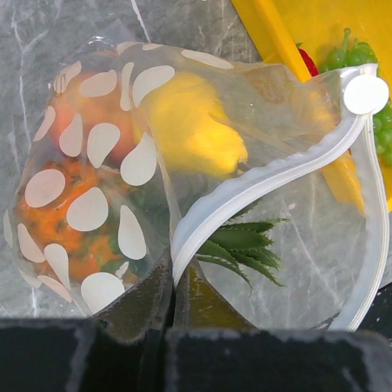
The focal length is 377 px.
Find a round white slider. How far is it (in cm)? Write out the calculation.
Position in the image: (365, 94)
Endpoints: (344, 92), (388, 97)
Size in pixels = √((388 - 344)² + (97 - 92)²) = 44 px
True size ≈ 1.8 cm
Distance from the camera = focal length · true size / size in pixels = 377 · 1.8 / 44 = 15.4 cm
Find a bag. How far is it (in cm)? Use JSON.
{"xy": [315, 252], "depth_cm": 40.9}
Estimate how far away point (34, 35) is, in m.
0.323
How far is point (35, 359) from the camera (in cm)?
3.2
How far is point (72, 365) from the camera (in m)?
0.032
